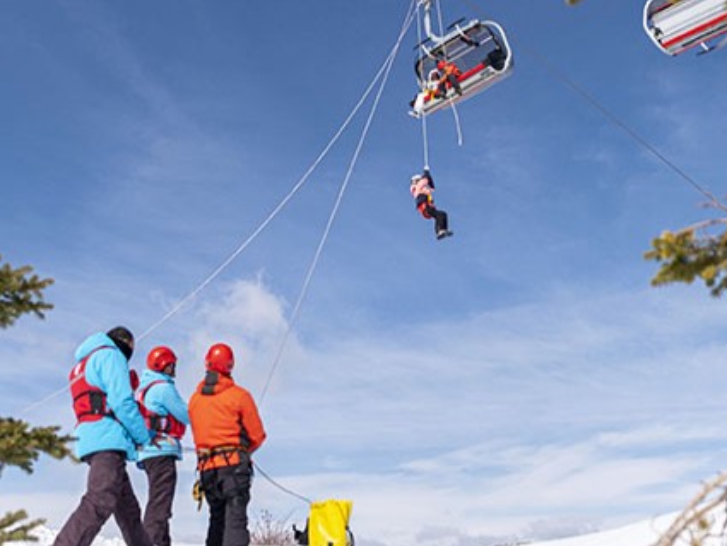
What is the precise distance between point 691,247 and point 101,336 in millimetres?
5692

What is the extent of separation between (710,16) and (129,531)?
37.7 feet

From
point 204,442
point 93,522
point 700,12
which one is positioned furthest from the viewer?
point 700,12

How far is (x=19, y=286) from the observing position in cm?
482

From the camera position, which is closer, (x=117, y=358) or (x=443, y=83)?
(x=117, y=358)

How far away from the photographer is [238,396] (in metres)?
8.79

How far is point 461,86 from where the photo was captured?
13.9m

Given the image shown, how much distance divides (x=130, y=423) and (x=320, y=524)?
9.26 ft

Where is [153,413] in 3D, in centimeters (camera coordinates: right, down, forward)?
(-250, 166, 940)

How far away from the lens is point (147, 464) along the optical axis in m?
9.40

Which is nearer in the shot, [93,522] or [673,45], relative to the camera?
[93,522]

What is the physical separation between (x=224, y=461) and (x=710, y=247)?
581cm

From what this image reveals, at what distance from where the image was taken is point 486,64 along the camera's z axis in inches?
539

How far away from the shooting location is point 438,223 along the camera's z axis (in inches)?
525

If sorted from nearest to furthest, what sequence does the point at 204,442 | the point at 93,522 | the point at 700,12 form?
the point at 93,522, the point at 204,442, the point at 700,12

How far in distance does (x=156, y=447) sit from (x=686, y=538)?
21.6ft

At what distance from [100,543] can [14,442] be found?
5.28m

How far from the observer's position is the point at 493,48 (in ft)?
45.2

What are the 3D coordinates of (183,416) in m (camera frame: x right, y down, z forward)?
(-2.13, 1.70, 9.38)

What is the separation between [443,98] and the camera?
14.0 m

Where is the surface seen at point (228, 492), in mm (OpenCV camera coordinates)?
(-1461, 2364, 8571)

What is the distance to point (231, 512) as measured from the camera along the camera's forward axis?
8.52 m

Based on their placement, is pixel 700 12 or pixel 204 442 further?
pixel 700 12
